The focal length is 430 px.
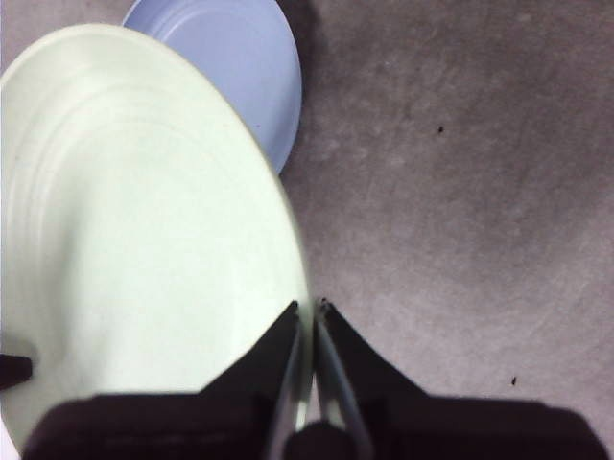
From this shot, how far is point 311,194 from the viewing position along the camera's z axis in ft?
1.077

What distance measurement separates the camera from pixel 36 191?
0.630ft

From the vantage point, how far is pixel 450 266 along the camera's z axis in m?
0.288

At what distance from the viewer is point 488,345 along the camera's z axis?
0.283 metres

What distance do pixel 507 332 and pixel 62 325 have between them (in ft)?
0.824

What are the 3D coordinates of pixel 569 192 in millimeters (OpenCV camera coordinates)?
(149, -21, 254)

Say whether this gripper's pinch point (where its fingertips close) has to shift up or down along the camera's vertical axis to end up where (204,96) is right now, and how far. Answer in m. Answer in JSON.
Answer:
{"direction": "up", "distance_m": 0.068}

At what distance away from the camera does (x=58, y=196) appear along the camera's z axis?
0.626 feet

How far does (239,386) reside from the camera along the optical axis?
0.081 metres

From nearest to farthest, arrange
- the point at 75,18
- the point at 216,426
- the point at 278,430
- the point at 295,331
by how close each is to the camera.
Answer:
the point at 216,426 < the point at 278,430 < the point at 295,331 < the point at 75,18

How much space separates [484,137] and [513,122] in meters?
0.018

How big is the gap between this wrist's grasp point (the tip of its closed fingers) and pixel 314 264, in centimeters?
20.0

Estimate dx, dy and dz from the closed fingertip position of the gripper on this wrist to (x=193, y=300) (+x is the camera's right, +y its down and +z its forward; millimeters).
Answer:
(-48, 2, 37)

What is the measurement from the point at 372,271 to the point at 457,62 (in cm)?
14.9

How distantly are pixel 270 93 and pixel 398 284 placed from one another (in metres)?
0.174

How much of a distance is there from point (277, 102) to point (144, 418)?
0.994 feet

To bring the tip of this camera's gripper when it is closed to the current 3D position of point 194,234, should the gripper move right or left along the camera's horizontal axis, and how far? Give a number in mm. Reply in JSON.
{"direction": "left", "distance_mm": 46}

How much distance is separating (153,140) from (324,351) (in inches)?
4.25

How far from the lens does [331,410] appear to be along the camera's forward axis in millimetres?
98

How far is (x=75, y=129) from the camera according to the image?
177 mm

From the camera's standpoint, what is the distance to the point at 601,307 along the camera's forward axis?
25.3 cm

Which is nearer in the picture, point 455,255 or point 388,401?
point 388,401

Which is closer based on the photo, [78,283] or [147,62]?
[147,62]

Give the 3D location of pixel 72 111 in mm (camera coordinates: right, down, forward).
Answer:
(-96, -47, 173)

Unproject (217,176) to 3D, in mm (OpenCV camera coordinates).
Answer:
(-34, -18, 153)

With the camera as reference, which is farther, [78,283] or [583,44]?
[583,44]

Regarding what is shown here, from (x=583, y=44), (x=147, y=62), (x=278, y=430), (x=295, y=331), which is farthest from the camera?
(x=583, y=44)
